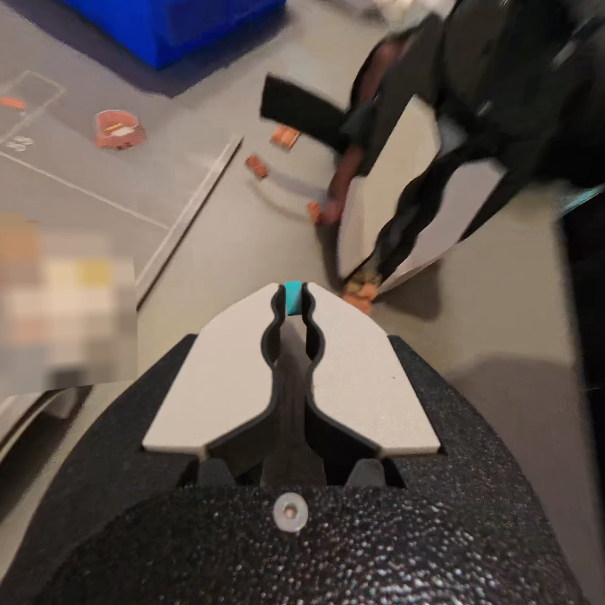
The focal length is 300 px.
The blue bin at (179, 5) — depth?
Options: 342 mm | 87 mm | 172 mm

172 mm

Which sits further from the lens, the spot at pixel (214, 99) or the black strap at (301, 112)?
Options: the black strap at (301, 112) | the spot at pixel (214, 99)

the spot at pixel (214, 99)

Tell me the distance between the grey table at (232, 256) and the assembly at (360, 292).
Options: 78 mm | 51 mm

78 mm

